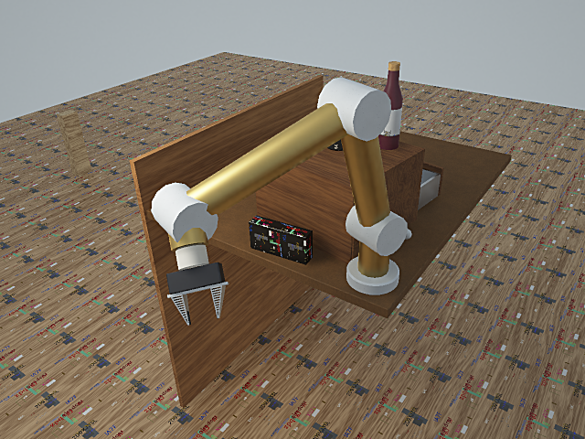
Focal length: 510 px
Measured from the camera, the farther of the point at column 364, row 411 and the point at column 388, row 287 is the point at column 364, row 411.
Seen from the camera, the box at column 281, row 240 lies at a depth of 1.36 metres.
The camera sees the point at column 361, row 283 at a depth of 1.24 metres.
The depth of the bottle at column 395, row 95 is 1.35 metres.
